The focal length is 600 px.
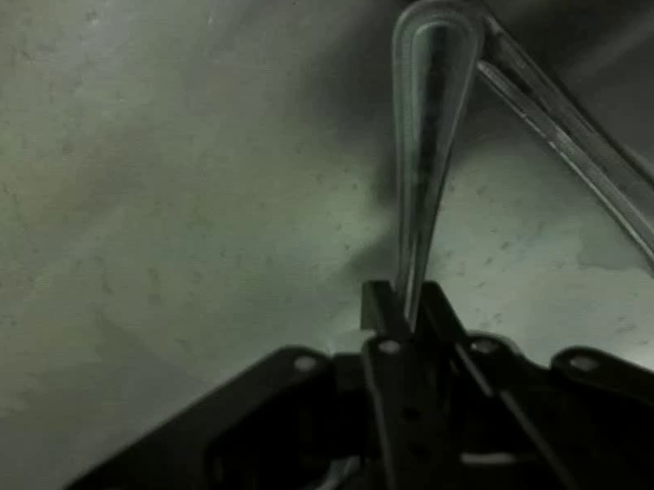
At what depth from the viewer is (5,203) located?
207 mm

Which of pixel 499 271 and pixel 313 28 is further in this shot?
pixel 499 271

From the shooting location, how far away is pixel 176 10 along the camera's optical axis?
16.8cm

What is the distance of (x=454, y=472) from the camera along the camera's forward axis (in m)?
0.09

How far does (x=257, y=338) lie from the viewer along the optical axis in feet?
0.74

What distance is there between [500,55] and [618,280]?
8.3 centimetres

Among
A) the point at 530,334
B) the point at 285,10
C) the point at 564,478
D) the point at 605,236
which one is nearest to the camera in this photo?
the point at 564,478

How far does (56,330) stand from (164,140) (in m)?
0.10

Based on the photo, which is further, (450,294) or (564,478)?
(450,294)

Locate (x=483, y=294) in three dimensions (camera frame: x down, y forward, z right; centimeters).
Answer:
(1.7, 20.4, 5.2)

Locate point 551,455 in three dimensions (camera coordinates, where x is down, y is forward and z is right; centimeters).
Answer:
(3.1, 8.9, 3.3)

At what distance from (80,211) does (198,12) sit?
8.2cm

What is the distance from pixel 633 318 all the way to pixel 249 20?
0.502ft

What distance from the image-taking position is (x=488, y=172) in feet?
0.60

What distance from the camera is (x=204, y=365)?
0.24 m

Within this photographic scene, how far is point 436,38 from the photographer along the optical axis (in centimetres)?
13.3

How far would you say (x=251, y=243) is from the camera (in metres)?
0.20
